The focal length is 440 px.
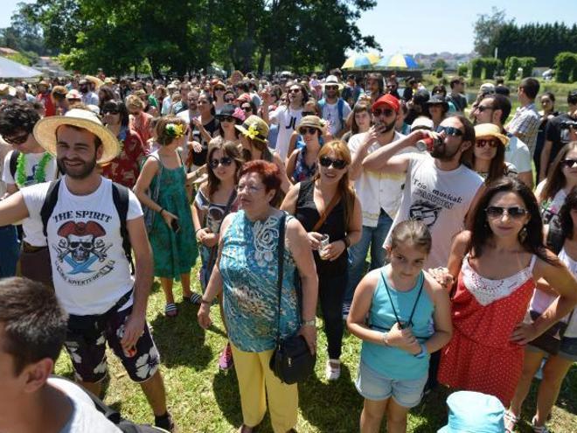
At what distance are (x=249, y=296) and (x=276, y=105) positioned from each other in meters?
9.06

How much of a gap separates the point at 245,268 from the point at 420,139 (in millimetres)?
1664

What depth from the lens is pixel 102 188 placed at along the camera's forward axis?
2.58 metres

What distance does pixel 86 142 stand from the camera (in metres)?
2.57

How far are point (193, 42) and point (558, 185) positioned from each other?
113 feet

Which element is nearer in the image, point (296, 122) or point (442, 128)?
point (442, 128)

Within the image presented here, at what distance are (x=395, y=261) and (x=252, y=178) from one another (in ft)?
3.13

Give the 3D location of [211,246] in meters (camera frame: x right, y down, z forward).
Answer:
(-0.64, 0.25, 3.63)

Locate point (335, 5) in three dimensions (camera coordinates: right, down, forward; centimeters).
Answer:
(431, -1946, 4055)

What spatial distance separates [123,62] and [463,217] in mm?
32296

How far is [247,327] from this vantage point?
2729 mm

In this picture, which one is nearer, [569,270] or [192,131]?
[569,270]

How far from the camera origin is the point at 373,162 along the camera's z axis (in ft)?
12.2

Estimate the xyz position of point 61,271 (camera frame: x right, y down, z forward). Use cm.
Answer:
(-135, 33, 261)

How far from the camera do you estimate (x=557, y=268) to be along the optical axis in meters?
2.48

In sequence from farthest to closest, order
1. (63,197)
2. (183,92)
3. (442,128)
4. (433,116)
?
(183,92) → (433,116) → (442,128) → (63,197)

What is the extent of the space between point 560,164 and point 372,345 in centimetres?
234

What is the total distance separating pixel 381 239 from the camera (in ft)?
14.0

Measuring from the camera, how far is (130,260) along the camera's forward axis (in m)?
3.04

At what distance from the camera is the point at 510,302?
2.53 meters

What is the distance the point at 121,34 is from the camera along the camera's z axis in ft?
101

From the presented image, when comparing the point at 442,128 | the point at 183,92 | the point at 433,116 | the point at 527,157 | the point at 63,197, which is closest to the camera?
the point at 63,197

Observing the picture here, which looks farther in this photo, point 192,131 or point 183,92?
point 183,92
